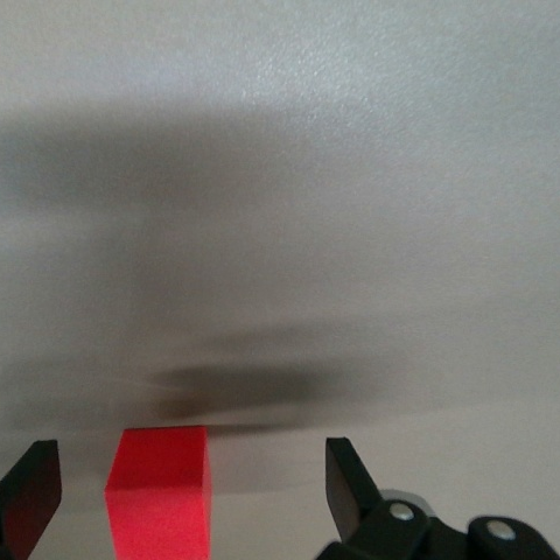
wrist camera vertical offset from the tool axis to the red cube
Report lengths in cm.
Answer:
down 1.5 cm
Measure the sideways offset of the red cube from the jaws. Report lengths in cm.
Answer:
left 1.3 cm
